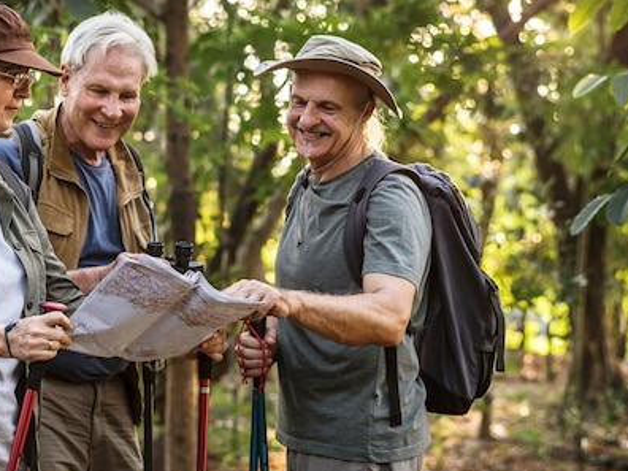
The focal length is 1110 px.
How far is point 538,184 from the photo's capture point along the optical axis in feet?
33.4

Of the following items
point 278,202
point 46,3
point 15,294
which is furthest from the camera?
point 278,202

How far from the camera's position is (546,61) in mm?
8967

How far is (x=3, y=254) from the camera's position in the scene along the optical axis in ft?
8.66

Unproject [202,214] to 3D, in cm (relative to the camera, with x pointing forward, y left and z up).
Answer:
(727, 74, 14)

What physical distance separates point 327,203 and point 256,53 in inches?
98.1

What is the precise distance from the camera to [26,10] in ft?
16.9

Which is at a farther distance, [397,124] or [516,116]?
[516,116]

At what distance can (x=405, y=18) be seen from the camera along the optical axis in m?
5.60

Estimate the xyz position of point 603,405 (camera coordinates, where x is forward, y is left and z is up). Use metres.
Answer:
(10.41, -2.68, -1.57)

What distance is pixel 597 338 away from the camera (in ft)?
34.2

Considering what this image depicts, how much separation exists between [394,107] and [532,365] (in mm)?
13175

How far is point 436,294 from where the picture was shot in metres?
2.92

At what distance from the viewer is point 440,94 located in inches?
250

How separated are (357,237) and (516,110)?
6.93 m

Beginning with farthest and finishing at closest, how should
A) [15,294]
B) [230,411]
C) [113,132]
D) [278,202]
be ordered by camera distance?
[230,411] > [278,202] > [113,132] > [15,294]

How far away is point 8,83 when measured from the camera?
8.52ft

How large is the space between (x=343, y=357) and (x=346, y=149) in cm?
54

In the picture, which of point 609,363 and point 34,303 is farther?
point 609,363

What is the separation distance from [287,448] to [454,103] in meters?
4.07

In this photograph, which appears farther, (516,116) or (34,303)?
(516,116)

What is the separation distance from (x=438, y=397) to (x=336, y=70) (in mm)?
902

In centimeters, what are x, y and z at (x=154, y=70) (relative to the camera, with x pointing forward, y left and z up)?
(337, 49, 51)
